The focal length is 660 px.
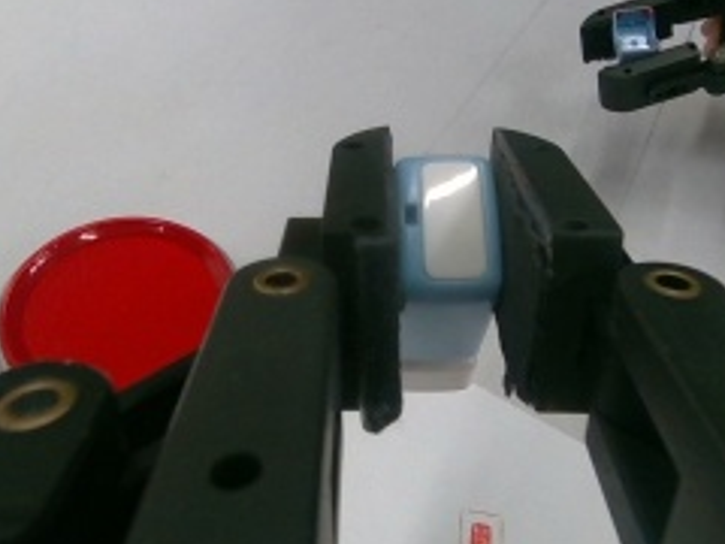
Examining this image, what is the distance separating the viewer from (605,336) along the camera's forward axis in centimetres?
8.4

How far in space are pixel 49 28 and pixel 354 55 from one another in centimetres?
15.4

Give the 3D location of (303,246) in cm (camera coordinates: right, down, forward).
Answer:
(-0.8, -0.4, 9.4)

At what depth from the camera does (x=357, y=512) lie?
20.4 centimetres

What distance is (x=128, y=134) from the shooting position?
292mm

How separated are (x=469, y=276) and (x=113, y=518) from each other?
0.191 ft

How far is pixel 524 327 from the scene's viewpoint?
9.1 cm

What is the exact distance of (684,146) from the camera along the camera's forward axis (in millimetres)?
337

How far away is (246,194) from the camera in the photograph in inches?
10.98

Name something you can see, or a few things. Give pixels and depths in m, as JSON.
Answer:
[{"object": "small blue-and-white plastic stamp", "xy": [448, 249], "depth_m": 0.101}]

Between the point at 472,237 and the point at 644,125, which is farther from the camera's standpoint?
the point at 644,125

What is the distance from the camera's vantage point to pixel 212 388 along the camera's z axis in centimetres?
6.3

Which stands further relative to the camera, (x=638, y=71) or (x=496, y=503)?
(x=638, y=71)

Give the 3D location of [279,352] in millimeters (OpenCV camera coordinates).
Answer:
(-8, 8, 67)

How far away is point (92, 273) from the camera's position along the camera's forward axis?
0.756 feet

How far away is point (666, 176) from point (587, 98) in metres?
0.065

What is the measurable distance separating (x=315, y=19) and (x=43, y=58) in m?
0.141

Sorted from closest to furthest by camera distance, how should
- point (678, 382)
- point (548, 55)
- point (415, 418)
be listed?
point (678, 382) → point (415, 418) → point (548, 55)
